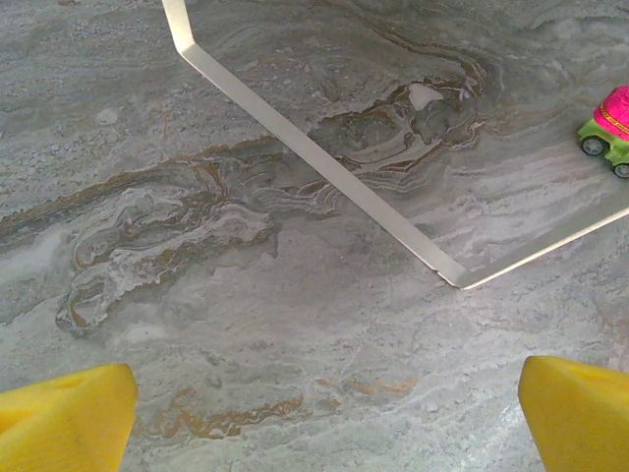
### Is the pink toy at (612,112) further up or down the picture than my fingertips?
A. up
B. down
A

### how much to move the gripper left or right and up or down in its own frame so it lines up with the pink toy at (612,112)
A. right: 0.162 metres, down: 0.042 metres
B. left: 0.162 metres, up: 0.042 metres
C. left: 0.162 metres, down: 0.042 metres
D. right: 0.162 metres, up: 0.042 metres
D

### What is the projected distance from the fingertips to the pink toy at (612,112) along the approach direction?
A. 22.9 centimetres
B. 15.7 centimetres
B

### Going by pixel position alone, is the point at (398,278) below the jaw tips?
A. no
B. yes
A

